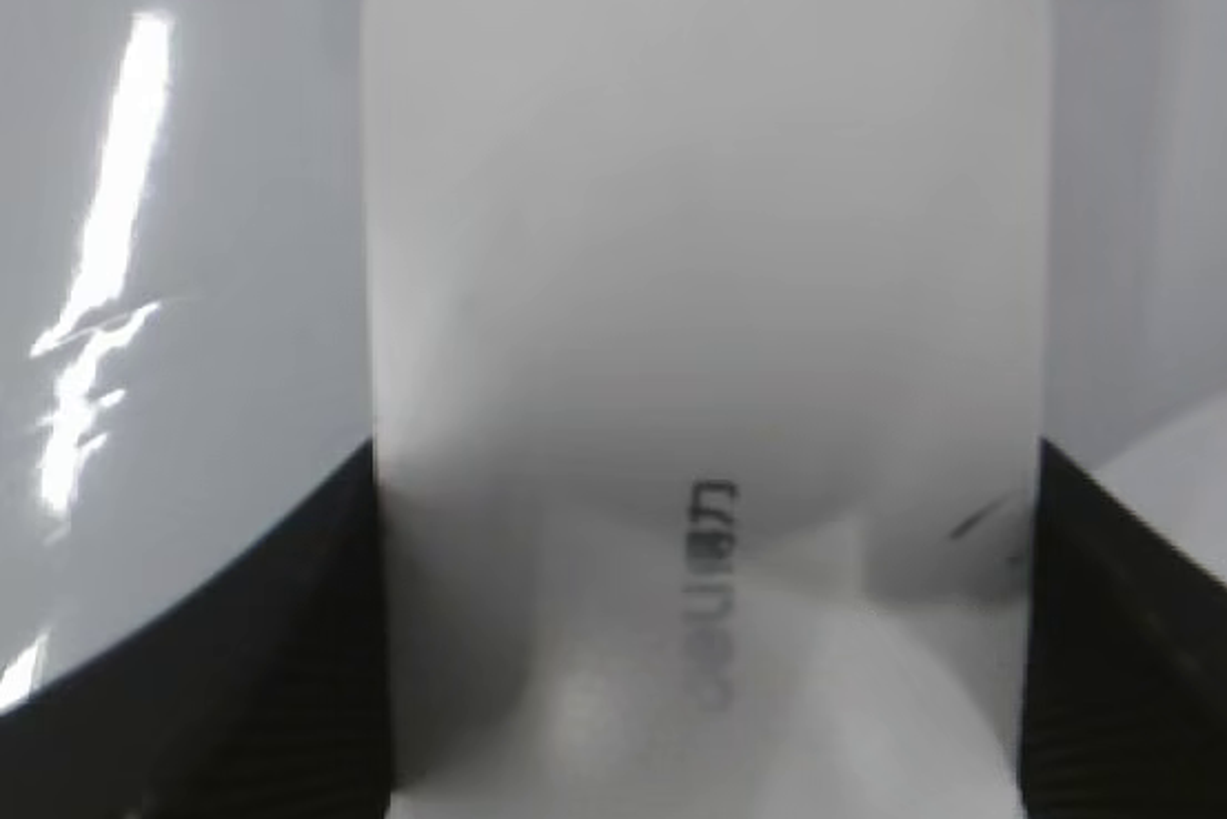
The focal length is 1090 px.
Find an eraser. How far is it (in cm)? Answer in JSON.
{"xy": [708, 331], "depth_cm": 9.7}
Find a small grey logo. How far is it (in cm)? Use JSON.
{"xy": [715, 593], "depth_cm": 10.0}
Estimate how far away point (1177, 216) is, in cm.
12.1
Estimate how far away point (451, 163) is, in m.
0.10
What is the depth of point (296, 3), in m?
0.12
